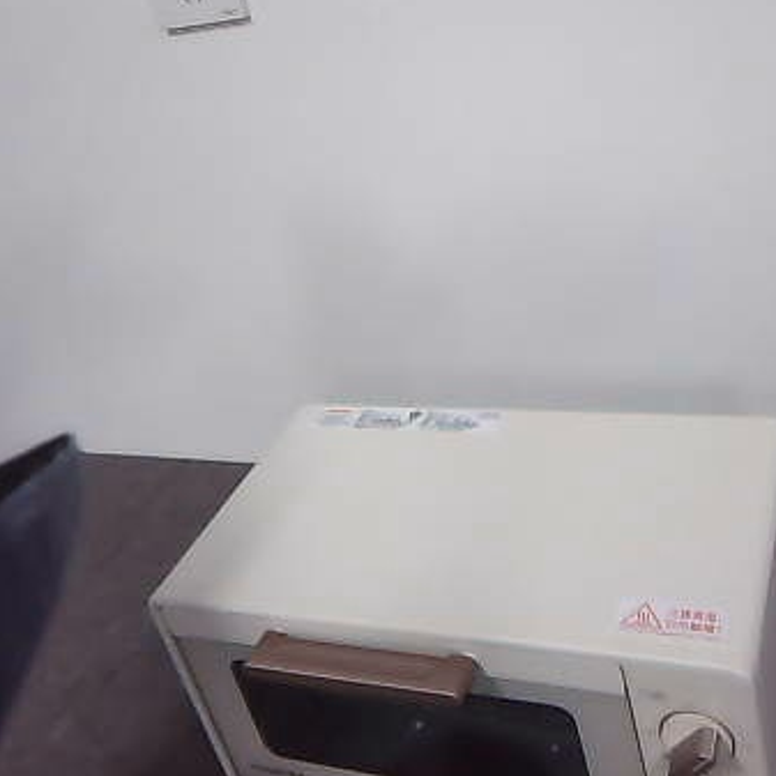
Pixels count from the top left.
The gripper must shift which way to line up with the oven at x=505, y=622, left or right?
right
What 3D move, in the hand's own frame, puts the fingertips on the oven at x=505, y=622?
right: 1.1 inches; down: 12.0 inches; forward: 12.9 inches
